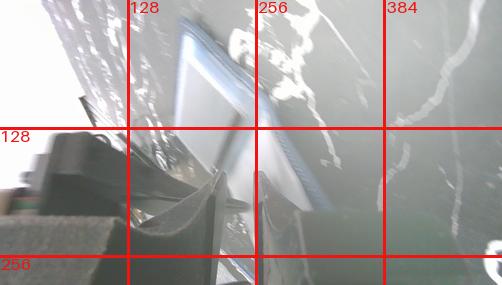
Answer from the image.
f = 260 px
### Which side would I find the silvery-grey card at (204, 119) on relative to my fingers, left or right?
left

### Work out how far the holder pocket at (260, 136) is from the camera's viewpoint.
approx. 0.16m

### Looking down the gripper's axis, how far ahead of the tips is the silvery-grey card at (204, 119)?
approx. 0.07m

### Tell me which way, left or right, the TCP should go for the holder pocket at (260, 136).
right

